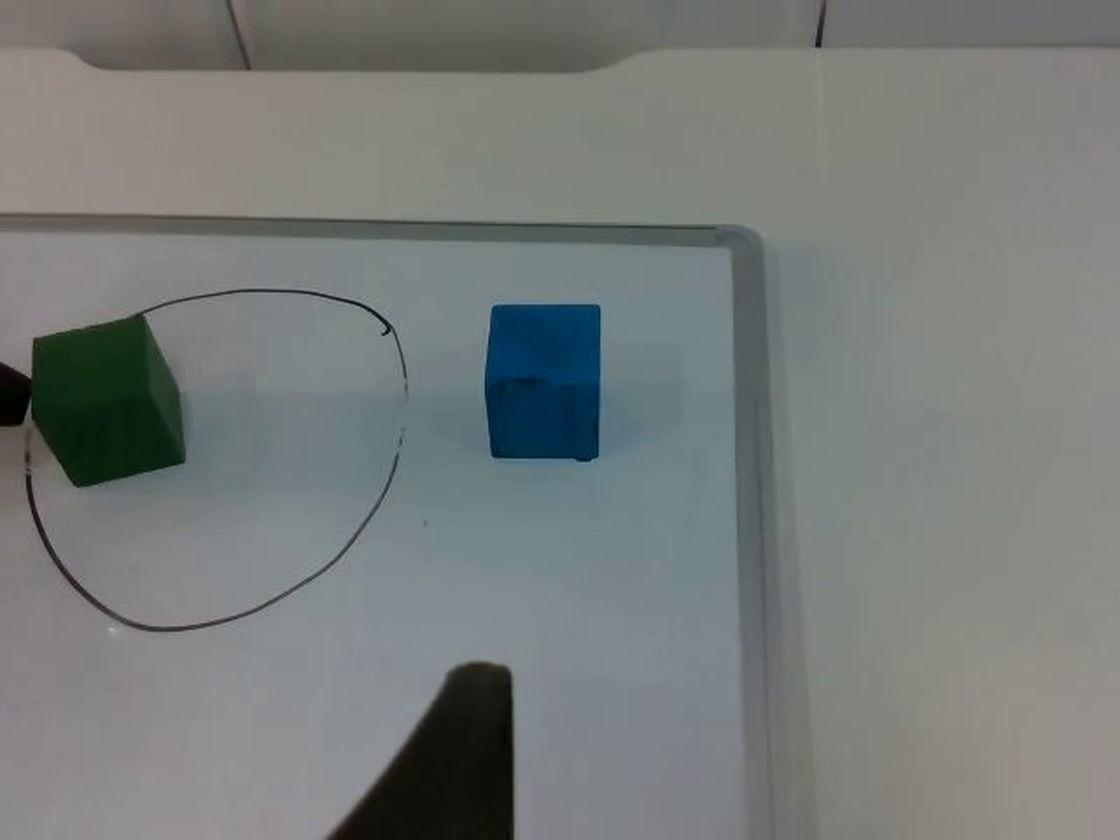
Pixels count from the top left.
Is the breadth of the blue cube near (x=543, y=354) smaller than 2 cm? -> No.
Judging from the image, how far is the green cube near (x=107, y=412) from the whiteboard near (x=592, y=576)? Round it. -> 22 cm.
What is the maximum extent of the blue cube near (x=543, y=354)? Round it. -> 7 cm.
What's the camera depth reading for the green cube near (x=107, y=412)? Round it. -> 45 cm.
